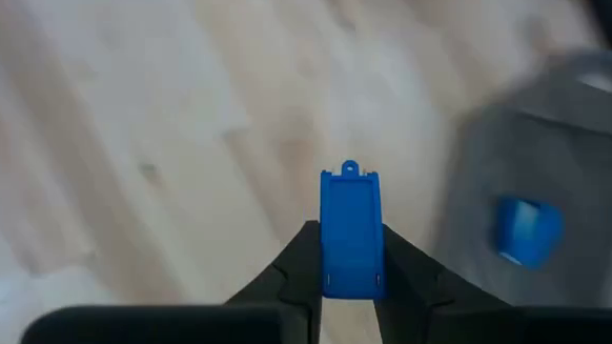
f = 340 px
**Question:** What's the distance to the grey bin seen at (566, 187) from the camera position?
**Answer:** Roughly 21.8 cm.

**Question:** Work out how far the surface at (545, 256) is from the camera's viewpoint.
**Answer:** Approximately 20.8 cm.

**Question:** The surface at (590, 279) nearer to the lens than the blue stapler seen at (351, 235)?
**Answer:** Nope

**Question:** does the surface at (122, 224) exceed 50 cm in distance from the camera
**Answer:** Nope

**Question:** Measure how far the grey bin seen at (566, 187) and the blue stapler seen at (351, 235) are from each other.
**Answer:** Around 20.5 cm, point to point.

**Question:** What is the depth value of the surface at (402, 147)?
**Answer:** 22.2 cm.

**Question:** I want to know how far the surface at (453, 24) is from the surface at (273, 162).
**Answer:** Roughly 14.7 cm.

**Question:** How far back from the lens is the surface at (346, 97)?
**Answer:** Roughly 22.2 cm from the viewpoint.

